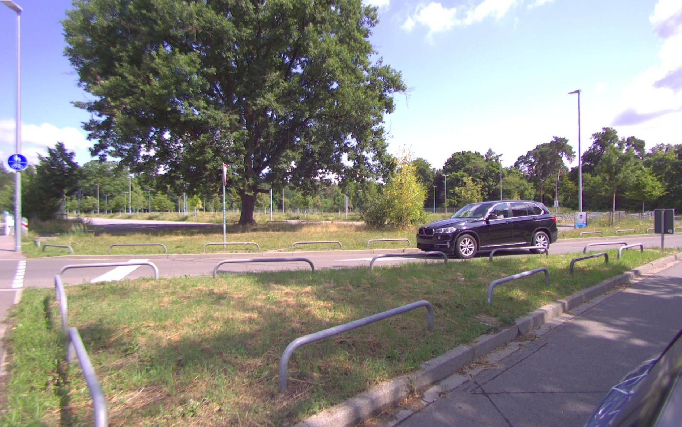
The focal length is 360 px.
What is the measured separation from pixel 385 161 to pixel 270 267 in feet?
53.7

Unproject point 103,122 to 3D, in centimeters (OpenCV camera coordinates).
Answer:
(-1250, -462, 1869)

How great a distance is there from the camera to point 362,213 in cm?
2580

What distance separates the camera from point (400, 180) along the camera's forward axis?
20961 millimetres

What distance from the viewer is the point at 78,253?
11952 millimetres

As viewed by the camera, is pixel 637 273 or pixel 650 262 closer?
pixel 637 273

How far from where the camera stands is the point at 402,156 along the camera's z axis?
2084 cm

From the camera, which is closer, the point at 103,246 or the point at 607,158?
the point at 103,246

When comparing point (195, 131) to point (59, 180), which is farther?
point (59, 180)

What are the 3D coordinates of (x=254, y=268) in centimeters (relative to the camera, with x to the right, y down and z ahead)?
(-210, 130, 875)

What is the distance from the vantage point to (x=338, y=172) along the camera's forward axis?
1090 inches

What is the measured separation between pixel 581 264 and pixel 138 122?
64.5 ft

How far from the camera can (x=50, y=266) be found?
970cm

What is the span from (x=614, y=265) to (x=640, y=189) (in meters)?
32.3

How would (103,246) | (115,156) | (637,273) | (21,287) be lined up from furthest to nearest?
(115,156), (103,246), (637,273), (21,287)

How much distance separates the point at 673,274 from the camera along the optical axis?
7.83 meters

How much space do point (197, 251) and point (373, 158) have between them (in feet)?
46.7

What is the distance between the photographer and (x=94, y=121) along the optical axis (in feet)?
71.9

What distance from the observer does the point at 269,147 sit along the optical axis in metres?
25.2

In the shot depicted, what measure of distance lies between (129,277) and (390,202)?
16.8m

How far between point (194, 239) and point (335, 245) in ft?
23.7

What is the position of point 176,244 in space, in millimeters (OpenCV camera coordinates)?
(-6787, 1221, 14689)

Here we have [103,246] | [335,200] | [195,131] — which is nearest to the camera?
[103,246]
